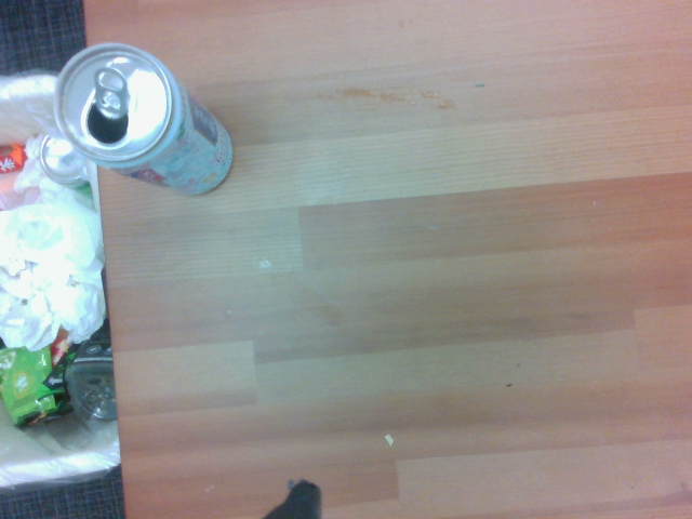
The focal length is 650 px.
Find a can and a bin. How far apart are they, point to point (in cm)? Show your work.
Can: pixel (138, 117), depth ≈ 29.9 cm
Bin: pixel (55, 471), depth ≈ 50.1 cm
Offset in the image plane ≈ 26.0 cm
Depth offset = 50.1 - 29.9 = 20.2 cm
Straight-line distance = √(offset in the image plane² + depth offset²) = √(26.0² + 20.2²) = 32.9 cm
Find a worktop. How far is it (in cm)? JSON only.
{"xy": [433, 304], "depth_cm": 43.7}
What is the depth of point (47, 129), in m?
0.548
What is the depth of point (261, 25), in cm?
44.1
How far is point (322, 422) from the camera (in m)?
0.437
